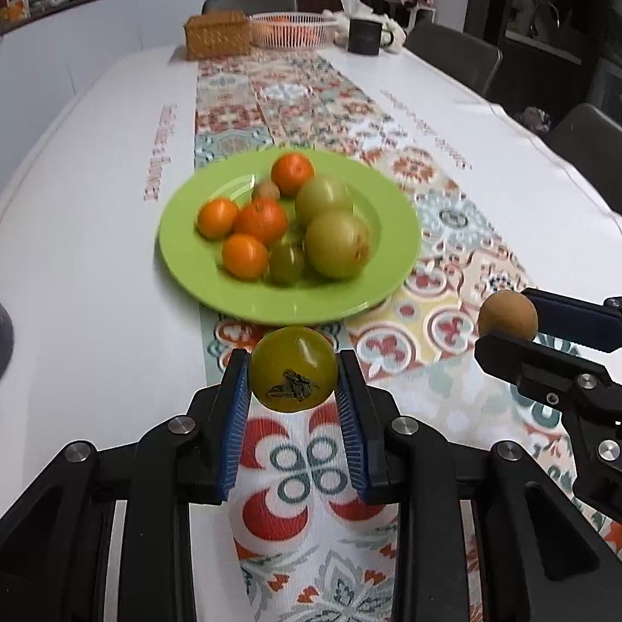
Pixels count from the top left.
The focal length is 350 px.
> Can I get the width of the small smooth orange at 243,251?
3.3 centimeters wide.
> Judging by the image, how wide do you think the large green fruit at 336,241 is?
Around 4.6 centimeters across.
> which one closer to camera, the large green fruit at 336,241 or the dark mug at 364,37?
The large green fruit is closer.
